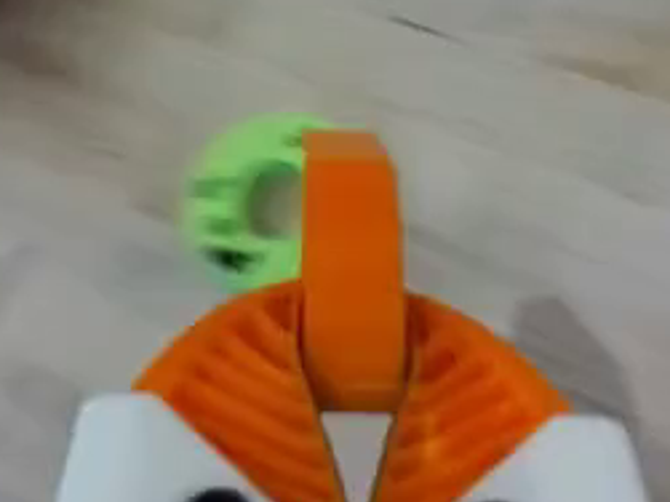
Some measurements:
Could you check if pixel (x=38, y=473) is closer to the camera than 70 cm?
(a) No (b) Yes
(b) Yes
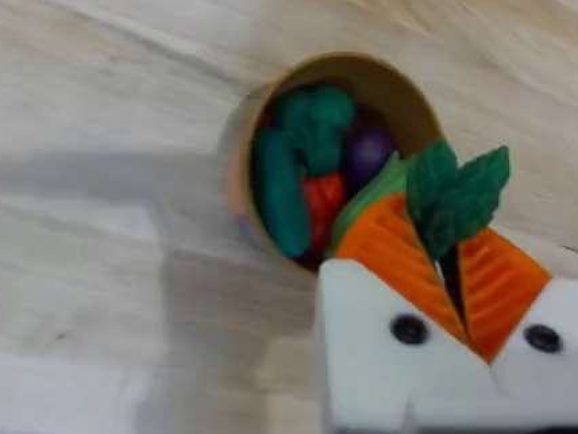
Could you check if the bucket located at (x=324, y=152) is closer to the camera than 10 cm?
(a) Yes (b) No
(b) No
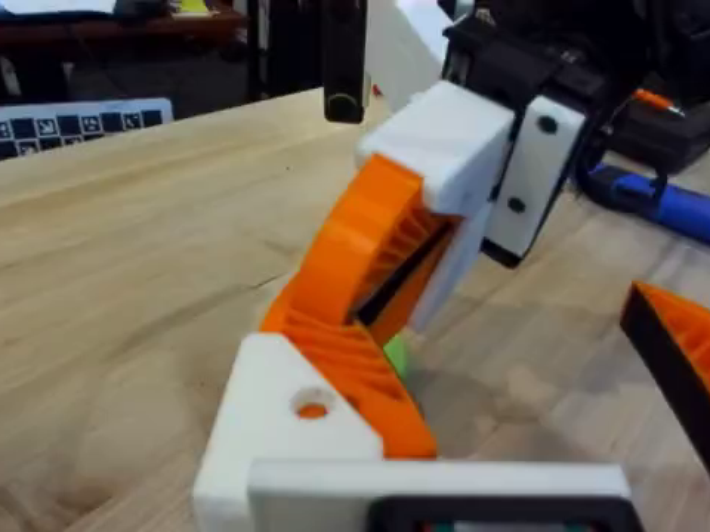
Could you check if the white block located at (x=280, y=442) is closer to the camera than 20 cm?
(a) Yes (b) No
(a) Yes
